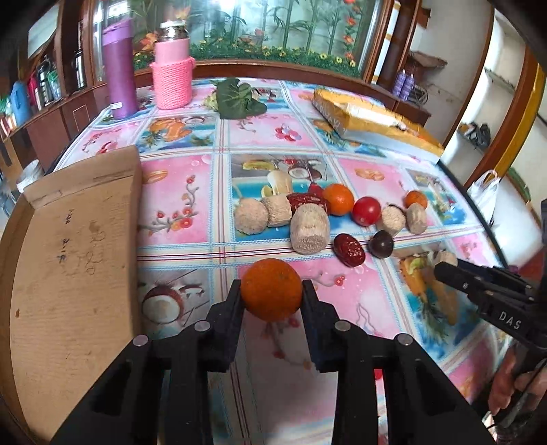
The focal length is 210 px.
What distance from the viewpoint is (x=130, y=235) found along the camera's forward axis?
13.7cm

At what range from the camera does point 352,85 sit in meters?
1.06

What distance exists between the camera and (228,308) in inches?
3.59

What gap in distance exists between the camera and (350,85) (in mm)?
1060

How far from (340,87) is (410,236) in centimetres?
129.6

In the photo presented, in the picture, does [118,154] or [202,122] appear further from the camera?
[202,122]

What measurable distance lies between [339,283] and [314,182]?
122 mm

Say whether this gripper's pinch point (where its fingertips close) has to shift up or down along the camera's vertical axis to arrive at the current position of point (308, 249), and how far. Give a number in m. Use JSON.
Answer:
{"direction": "up", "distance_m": 0.020}

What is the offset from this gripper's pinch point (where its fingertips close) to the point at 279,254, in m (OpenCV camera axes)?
(0.006, -0.015, 0.040)

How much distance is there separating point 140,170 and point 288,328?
0.695ft

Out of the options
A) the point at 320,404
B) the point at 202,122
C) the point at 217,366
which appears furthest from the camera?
the point at 202,122

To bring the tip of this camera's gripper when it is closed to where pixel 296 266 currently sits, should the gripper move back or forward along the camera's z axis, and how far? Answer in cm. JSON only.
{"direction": "forward", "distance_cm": 3.5}

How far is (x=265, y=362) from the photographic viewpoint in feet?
0.39

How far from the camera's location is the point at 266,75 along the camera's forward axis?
3.169 feet

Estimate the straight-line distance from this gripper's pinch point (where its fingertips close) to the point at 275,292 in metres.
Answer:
0.03

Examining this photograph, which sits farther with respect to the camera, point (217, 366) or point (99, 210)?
point (99, 210)

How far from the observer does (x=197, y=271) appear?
0.15 metres

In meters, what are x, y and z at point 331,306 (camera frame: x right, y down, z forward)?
(0.028, 0.036, 0.093)

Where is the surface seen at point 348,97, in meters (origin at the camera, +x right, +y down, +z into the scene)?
(0.185, -0.322, 0.411)

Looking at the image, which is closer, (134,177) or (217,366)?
(217,366)

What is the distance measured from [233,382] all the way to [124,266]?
0.392 ft

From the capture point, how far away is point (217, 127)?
288 millimetres

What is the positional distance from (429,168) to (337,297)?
1.272 ft

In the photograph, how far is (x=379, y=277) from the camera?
0.556 feet

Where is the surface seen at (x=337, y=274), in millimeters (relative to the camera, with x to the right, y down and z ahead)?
(54, 36, 166)

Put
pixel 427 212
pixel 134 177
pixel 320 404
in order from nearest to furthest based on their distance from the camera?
pixel 320 404 → pixel 134 177 → pixel 427 212

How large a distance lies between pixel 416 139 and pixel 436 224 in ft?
0.64
